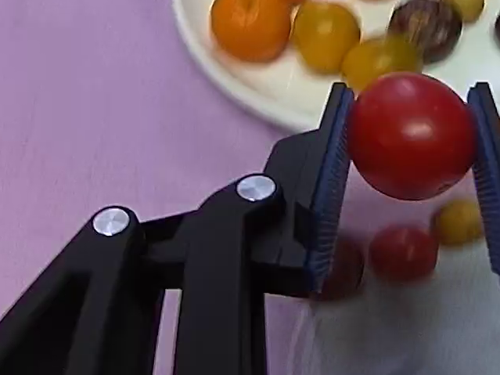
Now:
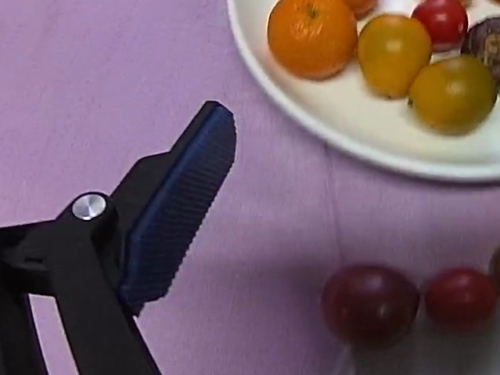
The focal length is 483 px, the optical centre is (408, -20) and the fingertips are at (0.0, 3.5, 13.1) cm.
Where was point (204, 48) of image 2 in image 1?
[155, 43]
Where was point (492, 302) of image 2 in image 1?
[433, 257]
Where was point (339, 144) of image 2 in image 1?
[281, 121]
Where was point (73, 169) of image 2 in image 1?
[48, 167]
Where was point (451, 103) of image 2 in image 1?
[380, 77]
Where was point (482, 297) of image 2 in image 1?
[423, 254]
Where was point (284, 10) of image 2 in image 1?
[223, 3]
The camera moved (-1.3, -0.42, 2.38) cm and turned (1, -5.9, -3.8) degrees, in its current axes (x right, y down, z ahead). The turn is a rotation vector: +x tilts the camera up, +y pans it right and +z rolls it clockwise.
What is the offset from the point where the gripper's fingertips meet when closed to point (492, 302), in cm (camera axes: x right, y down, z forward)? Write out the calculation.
In image 1: (433, 257)
Lens distortion: too large to triangulate
Estimated depth ≈ 16.3 cm
Right of the camera ≈ 3.4 cm
Down from the camera ≈ 13.2 cm
Offset = (right, down, depth) − fingertips = (3.4, 13.2, 16.3) − (0.0, 3.5, 13.1) = (3.4, 9.7, 3.2) cm
Would the fingertips close on that exact spot? no
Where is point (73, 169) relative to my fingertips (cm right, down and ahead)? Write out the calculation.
In image 1: (48, 167)
Lens distortion: too large to triangulate
Estimated depth ≈ 19.3 cm
Right of the camera ≈ -17.5 cm
Down from the camera ≈ 9.9 cm
Offset = (right, down, depth) − fingertips = (-17.5, 9.9, 19.3) − (0.0, 3.5, 13.1) = (-17.5, 6.4, 6.2) cm
Would the fingertips close on that exact spot? no
